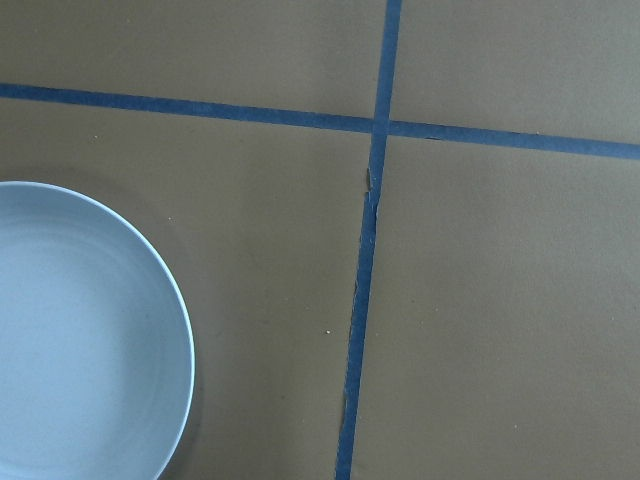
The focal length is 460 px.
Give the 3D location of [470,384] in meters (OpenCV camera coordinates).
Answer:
(0.098, 0.096, 0.304)

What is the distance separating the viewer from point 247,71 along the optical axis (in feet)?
1.021

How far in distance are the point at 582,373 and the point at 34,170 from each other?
391 millimetres

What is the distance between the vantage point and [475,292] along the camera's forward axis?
30.5 cm

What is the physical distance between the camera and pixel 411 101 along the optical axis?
30.8 cm

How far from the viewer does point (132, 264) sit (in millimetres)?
299

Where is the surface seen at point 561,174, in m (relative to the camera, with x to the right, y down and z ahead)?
(0.158, -0.042, 0.305)

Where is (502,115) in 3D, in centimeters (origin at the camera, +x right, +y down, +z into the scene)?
(12.0, -8.1, 30.6)

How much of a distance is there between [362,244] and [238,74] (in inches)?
5.57

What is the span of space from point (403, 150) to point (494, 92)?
71 mm

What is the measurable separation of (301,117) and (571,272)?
20.6 centimetres

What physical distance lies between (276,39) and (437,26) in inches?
4.25

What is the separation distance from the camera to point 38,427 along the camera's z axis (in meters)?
0.305

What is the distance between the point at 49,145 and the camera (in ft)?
1.030

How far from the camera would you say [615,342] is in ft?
0.992

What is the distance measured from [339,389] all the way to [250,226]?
12.3cm

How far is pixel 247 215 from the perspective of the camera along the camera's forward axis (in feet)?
1.016

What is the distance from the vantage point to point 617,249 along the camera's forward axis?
0.303 meters
